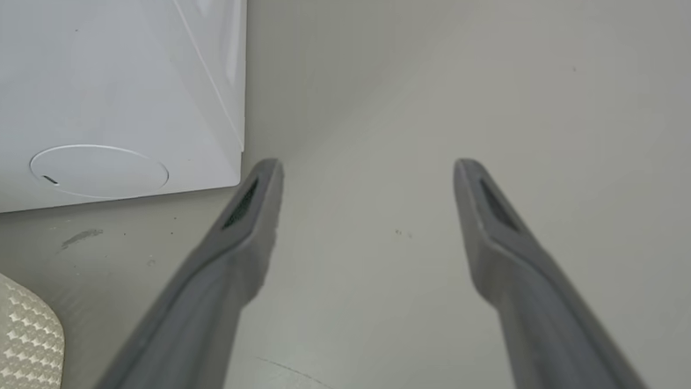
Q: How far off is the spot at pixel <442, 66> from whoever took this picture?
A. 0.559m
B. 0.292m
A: A. 0.559m
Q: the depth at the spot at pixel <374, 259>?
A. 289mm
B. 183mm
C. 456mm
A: C. 456mm
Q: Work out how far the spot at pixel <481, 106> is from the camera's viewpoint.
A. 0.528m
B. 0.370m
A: A. 0.528m
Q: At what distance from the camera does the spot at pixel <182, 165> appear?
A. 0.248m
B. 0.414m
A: B. 0.414m
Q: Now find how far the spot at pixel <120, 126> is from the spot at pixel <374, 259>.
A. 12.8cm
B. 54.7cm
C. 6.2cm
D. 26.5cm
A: D. 26.5cm
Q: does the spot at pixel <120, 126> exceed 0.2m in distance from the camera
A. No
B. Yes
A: B. Yes
